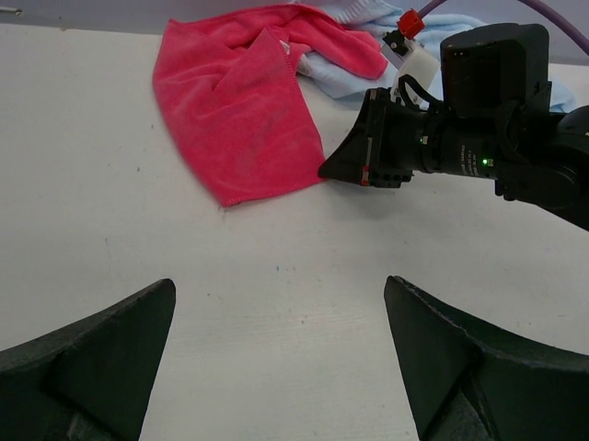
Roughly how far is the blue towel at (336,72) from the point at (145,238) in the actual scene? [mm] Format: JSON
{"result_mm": 340}

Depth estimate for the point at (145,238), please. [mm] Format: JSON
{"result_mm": 386}

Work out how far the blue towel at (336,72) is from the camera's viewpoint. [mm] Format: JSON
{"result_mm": 507}

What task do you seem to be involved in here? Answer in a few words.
Handling or folding towels

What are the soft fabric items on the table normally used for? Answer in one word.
Drying

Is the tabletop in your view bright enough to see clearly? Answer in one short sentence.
Yes, the tabletop is evenly lit and easy to see.

